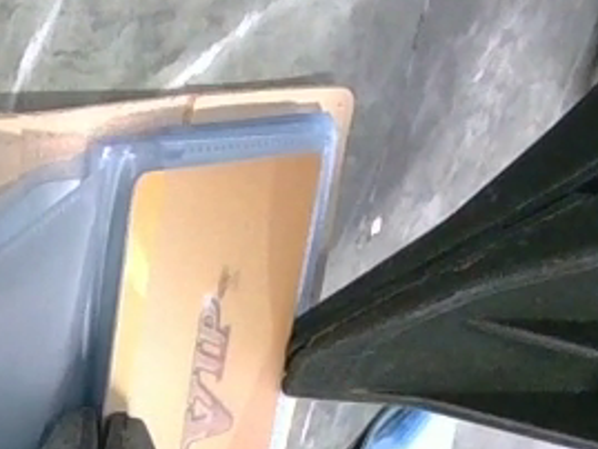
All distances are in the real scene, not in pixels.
line length pixel <494, 78> to pixel <394, 172> - 0.07 m
farther from camera (pixel <150, 210> vs pixel <394, 172>) - pixel <394, 172>
closest between pixel <494, 78> and pixel <27, 136> - pixel <27, 136>
dist pixel <67, 170> to pixel <27, 136> - 0.01 m
more remote of pixel <67, 170> and pixel <316, 32> - pixel <316, 32>
